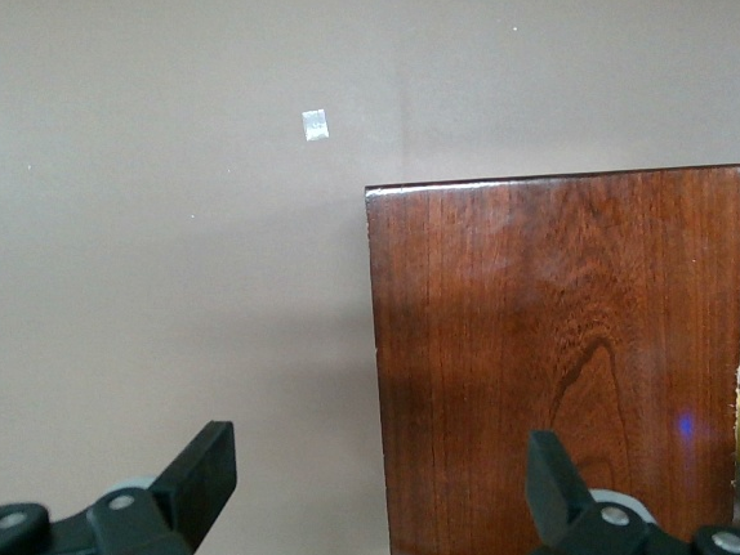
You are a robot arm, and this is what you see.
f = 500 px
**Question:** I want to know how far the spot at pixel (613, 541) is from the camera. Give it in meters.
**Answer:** ~0.095m

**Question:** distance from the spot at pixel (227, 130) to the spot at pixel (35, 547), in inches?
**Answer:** ~19.0in

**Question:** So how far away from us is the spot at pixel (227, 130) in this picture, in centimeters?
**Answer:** ~53.0cm

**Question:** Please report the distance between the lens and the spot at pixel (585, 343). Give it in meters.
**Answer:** ~0.341m

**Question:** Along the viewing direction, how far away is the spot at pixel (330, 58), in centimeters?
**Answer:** ~51.5cm

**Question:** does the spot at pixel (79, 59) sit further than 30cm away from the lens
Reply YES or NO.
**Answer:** YES

